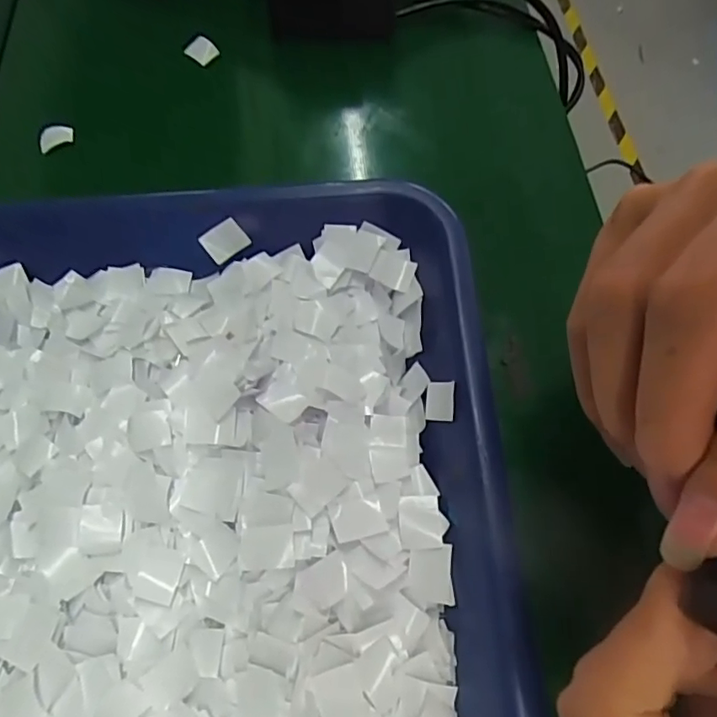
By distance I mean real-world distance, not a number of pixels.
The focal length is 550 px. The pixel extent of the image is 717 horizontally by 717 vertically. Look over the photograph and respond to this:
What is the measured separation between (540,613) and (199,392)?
149 millimetres

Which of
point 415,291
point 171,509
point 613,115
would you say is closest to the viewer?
point 171,509

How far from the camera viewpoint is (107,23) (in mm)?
419

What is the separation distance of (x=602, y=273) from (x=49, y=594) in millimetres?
217

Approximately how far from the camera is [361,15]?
33.6 cm

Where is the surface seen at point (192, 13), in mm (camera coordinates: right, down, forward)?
(-119, -247, 397)

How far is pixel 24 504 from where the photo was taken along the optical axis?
8.64 inches

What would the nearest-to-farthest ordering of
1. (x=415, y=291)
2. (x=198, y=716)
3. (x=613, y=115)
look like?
(x=198, y=716)
(x=415, y=291)
(x=613, y=115)

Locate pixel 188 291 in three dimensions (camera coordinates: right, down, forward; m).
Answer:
(-0.082, -0.032, 0.267)

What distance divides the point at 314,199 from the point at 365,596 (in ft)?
0.560

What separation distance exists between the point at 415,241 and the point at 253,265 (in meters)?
0.076

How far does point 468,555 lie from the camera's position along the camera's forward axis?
0.197 metres

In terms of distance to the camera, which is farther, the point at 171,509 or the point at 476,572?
the point at 171,509

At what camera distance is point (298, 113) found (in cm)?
44.9

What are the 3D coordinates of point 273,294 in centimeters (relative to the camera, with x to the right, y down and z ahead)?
(-3.9, -3.0, 25.5)

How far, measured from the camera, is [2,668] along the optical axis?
19.5 cm

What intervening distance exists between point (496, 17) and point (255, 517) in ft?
1.097

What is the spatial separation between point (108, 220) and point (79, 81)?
11.52 inches

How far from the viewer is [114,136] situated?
0.517 metres

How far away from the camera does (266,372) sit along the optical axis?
232mm

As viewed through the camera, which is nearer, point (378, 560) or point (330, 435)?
point (378, 560)

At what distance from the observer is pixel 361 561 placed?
0.653 feet
